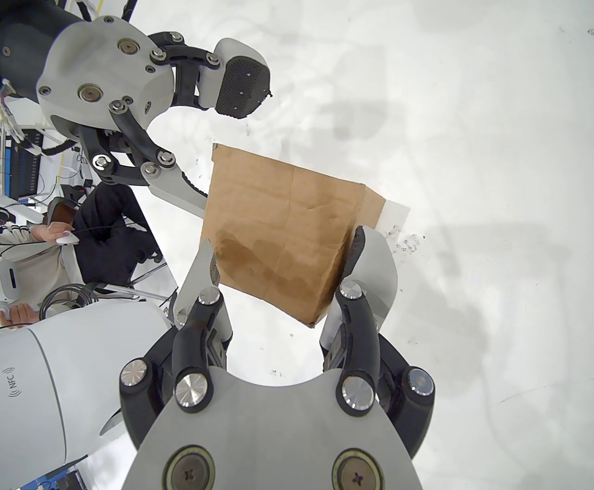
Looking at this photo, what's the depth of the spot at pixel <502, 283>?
5.2 inches
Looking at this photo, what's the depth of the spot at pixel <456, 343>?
5.9 inches
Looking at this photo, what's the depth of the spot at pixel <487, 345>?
5.4 inches
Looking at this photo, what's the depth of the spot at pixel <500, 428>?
5.3 inches
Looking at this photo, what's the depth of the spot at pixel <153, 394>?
2.6 inches
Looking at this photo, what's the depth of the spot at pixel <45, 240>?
32.9 inches
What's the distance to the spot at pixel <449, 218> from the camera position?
5.8 inches
